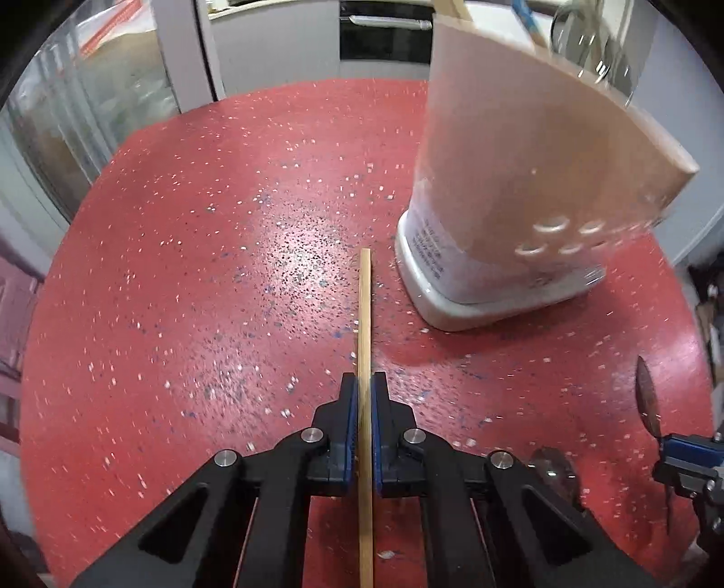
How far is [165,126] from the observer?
0.880ft

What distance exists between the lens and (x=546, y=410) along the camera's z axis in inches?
4.43

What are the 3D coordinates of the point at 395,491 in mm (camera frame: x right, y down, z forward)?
(8, 49, 63)

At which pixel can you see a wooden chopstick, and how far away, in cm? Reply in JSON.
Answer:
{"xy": [364, 317], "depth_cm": 12.9}

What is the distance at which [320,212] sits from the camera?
0.17 m

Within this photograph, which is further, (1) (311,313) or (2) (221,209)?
(2) (221,209)

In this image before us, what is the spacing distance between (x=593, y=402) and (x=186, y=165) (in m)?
0.37

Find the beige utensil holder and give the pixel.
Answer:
(521, 181)

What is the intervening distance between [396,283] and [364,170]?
0.10m

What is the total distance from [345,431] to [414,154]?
21.3 centimetres

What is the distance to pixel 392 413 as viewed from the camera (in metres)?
0.09

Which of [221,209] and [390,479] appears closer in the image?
[390,479]

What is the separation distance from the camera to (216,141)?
221mm

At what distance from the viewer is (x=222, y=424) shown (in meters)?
0.11

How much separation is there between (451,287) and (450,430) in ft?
0.20

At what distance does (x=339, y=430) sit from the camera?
0.259 ft

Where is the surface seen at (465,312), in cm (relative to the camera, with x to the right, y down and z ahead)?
(4.4, 0.1, 11.5)

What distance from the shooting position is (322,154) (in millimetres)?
200

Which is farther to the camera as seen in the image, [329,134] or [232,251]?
[329,134]
